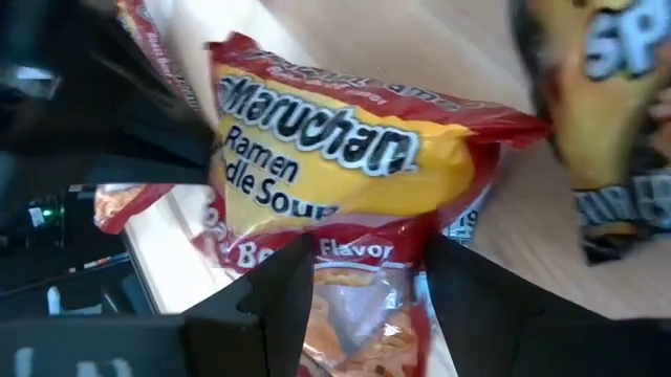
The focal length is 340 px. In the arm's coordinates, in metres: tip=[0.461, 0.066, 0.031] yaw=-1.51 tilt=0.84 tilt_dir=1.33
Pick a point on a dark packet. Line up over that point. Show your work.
Dark packet: at (607, 115)
Where the gripper would land: (373, 249)
Error right in the picture: about 0.057 m
Error up in the picture: about 0.039 m
Picture right, in the arm's axes = (cos(yaw), sin(yaw)) = (cos(-1.51), sin(-1.51)) = (0.061, -0.998)
Picture up, in the arm's axes = (-sin(yaw), cos(yaw)) = (0.998, 0.061)
Move = error right * picture right + error up * picture up = 0.057 * (0.061, -0.998) + 0.039 * (0.998, 0.061) = (0.042, -0.055) m
New position = tip + move = (0.461, 0.066) + (0.042, -0.055) = (0.503, 0.011) m
Distance to move = sqrt(0.042^2 + (-0.055)^2) = 0.069 m
Lined up before moving (within 0.02 m)? 0.069 >= 0.02, so no
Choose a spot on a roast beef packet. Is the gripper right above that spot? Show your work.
Roast beef packet: at (356, 179)
Where the gripper would land: (373, 249)
Error right in the picture: about 0.009 m (as if seen from straight overhead; perspective puts the point's pixel left of the landing spot)
Error up in the picture: about 0.025 m
Picture right, in the arm's axes = (cos(yaw), sin(yaw)) = (cos(-1.51), sin(-1.51)) = (0.061, -0.998)
Picture up, in the arm's axes = (-sin(yaw), cos(yaw)) = (0.998, 0.061)
Move = error right * picture right + error up * picture up = 0.009 * (0.061, -0.998) + 0.025 * (0.998, 0.061) = (0.025, -0.007) m
New position = tip + move = (0.461, 0.066) + (0.025, -0.007) = (0.486, 0.059) m
Distance to move = sqrt(0.025^2 + (-0.007)^2) = 0.026 m
Lined up (within 0.02 m)? 0.026 >= 0.02, so no
